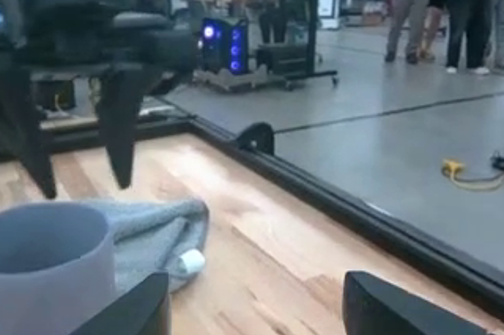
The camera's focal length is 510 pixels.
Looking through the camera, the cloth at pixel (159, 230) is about 47.9 centimeters away.
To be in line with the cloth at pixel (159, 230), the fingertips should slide 5.6 centimeters left.
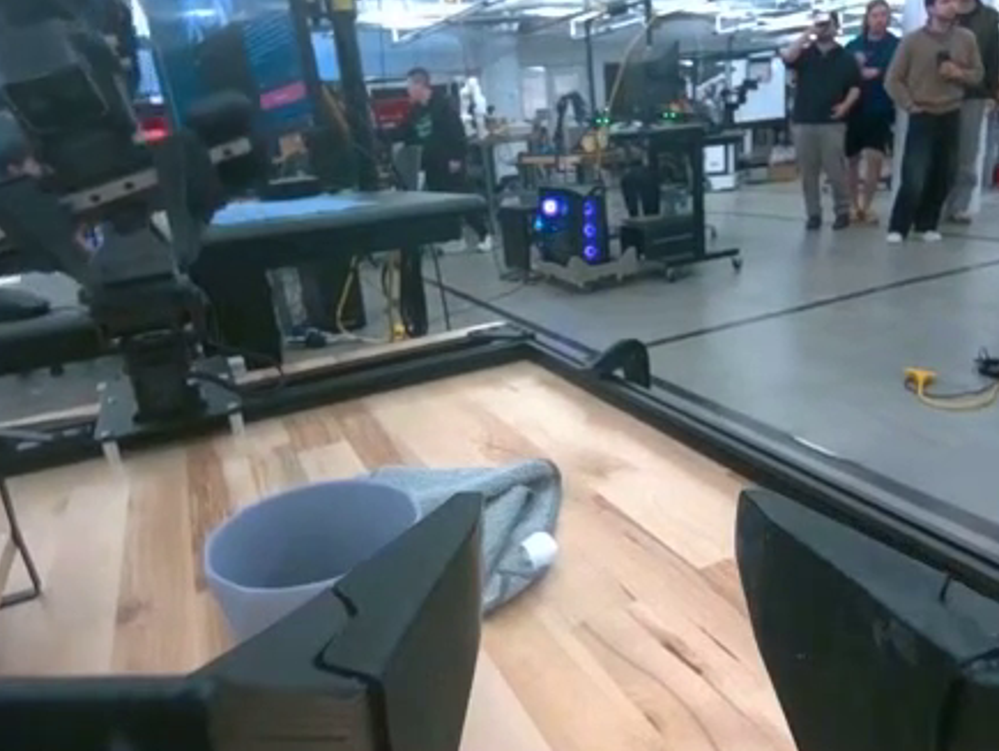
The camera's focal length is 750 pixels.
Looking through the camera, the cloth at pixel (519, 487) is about 50.6 centimeters away.
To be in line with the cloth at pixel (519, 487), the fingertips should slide 2.4 centimeters left.
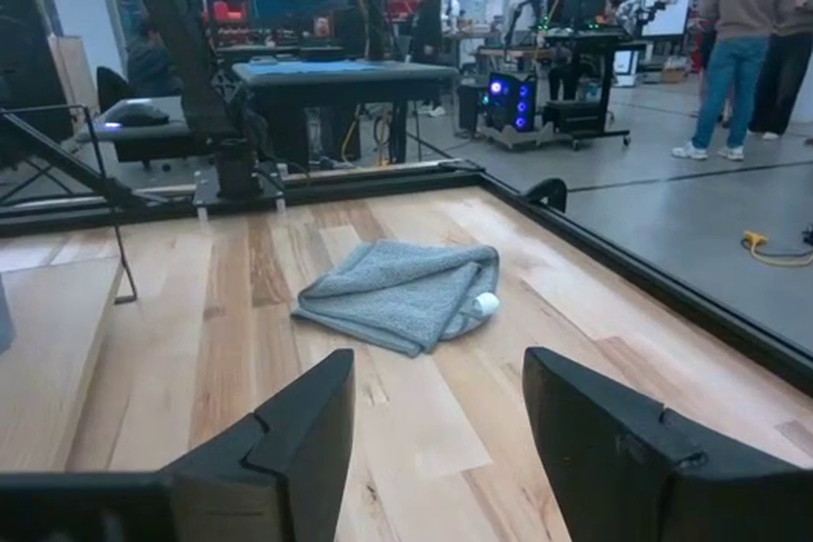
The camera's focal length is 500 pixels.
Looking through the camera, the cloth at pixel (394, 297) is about 45.0 centimeters away.
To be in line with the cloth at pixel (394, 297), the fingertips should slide 0.8 centimeters left.
